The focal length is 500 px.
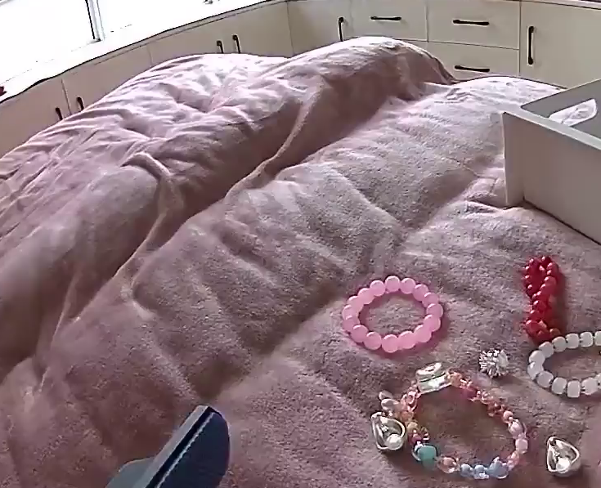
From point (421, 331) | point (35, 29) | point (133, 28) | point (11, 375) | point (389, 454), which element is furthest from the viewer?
point (133, 28)

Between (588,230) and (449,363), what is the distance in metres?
0.189

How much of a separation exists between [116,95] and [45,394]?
0.951 metres

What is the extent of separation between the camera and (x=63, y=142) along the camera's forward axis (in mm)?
934

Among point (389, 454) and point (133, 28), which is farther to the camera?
point (133, 28)

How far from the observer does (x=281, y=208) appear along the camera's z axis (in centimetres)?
46.3

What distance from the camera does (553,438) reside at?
240 mm

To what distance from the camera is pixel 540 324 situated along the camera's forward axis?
32.0cm

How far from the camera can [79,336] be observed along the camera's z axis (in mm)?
372

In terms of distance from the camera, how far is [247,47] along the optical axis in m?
2.011

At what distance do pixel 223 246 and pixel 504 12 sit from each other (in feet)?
4.705

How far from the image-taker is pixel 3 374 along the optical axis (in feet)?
1.215

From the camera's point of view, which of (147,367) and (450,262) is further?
(450,262)

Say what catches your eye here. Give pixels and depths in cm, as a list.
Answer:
- plush blanket (94, 278): 43.5 cm

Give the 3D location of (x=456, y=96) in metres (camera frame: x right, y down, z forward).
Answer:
(0.204, -0.203, 0.638)

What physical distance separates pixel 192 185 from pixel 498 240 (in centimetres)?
31.3

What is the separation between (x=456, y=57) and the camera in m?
1.641

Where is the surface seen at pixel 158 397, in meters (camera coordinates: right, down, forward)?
(-0.099, 0.099, 0.316)
